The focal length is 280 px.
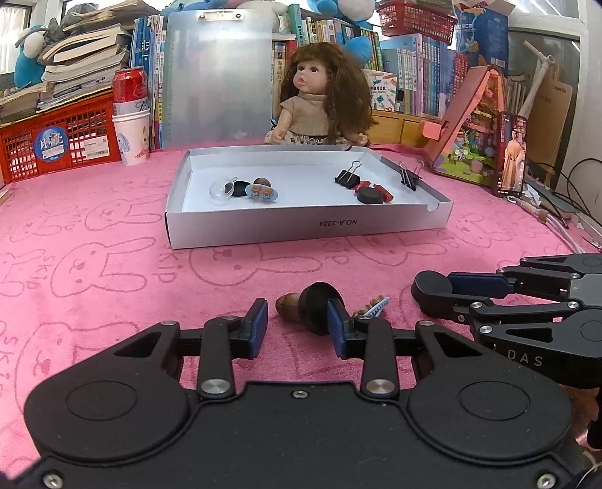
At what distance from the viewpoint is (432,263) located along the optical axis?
0.246 metres

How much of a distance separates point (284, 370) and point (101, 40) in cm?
61.6

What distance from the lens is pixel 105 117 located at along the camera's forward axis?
16.84 inches

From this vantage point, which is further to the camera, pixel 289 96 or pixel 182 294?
pixel 289 96

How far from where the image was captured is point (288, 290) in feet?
0.667

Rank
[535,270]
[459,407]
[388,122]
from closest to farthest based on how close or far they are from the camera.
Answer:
1. [459,407]
2. [535,270]
3. [388,122]

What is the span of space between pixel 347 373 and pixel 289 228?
0.453 ft

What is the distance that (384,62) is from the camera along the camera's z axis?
59.5 centimetres

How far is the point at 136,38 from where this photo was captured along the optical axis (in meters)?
0.380

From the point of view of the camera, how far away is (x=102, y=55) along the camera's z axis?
0.356m

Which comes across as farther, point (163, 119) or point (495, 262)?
point (163, 119)

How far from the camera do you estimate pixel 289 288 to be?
0.204m

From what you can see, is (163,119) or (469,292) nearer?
(469,292)

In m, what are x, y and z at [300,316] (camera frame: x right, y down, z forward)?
(0.000, 0.046, 0.157)

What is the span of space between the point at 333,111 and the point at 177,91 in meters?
0.318

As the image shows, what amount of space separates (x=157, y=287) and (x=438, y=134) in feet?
1.825

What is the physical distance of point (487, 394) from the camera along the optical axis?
0.048 meters

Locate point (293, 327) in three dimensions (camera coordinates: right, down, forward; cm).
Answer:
(-0.4, 5.7, 17.3)

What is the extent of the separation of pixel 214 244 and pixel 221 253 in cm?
1.2

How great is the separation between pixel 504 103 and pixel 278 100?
464 millimetres

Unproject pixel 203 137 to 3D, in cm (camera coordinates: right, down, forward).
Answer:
(-19.7, -20.3, 52.7)

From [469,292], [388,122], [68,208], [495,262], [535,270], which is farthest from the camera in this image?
[388,122]

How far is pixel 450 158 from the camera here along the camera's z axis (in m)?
0.484
